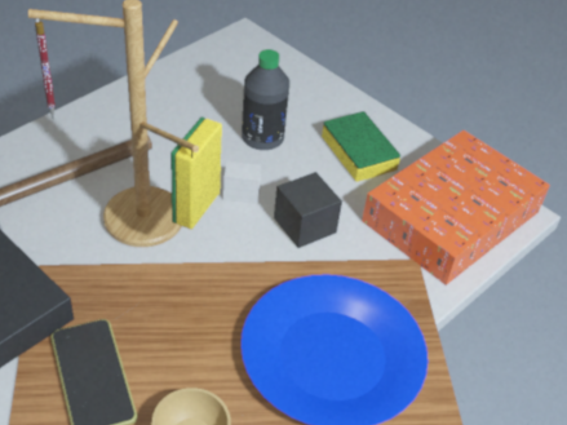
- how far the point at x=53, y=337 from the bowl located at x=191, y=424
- It comes to 7.9 inches.
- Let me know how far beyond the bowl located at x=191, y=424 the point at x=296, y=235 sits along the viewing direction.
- I'd say 7.5 inches.
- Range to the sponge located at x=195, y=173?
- 37.8 inches.
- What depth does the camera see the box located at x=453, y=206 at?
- The box located at x=453, y=206 sits about 45.1 inches away.
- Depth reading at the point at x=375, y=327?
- It's about 41.6 inches away.
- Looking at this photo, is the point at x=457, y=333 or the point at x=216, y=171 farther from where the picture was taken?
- The more distant is the point at x=457, y=333.
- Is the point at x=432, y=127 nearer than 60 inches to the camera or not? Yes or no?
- No.
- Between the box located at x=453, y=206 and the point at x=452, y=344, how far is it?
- I get 39.2 inches.
